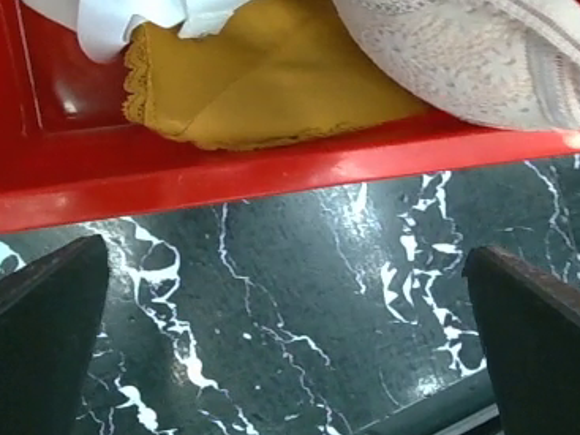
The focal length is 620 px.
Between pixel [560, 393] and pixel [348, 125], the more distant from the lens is pixel [348, 125].
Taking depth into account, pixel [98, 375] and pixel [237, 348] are 2.7 inches apart.
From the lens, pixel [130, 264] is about 11.5 inches away.
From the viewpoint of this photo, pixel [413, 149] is 8.4 inches away.
